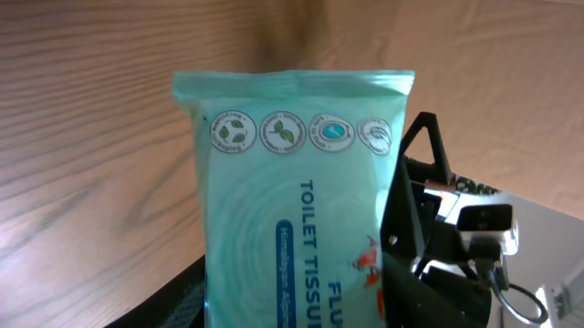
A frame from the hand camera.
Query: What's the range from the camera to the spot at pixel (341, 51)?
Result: 465 mm, roughly.
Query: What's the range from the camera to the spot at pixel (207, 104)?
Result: 87 mm, roughly.
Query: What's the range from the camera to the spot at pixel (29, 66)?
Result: 135 mm, roughly.
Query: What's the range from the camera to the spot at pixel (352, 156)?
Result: 84 mm, roughly.
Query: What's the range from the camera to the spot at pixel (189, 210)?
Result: 277 mm, roughly.
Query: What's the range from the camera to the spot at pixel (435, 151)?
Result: 295 mm, roughly.
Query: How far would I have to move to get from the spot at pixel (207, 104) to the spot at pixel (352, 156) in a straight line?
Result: It's about 45 mm.
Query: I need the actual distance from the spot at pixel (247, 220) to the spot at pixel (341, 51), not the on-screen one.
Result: Roughly 441 mm in a straight line.
